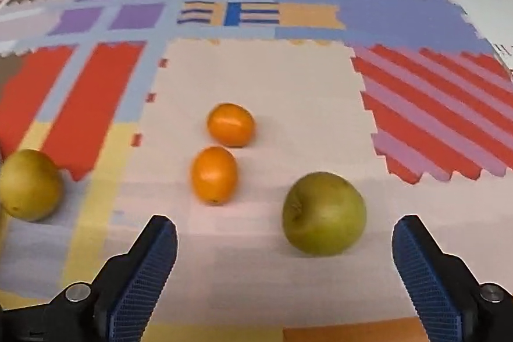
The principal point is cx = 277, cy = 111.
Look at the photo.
Please state where the green apple is relative to the camera as three numbers (x, y, z) in inches, using axes x right, y up, z backward.
(0.8, -1.9, -7.1)
Report x, y, z in inches for the yellow pear, relative to the camera, with axes x right, y up, z backward.
(-6.3, -1.6, -7.1)
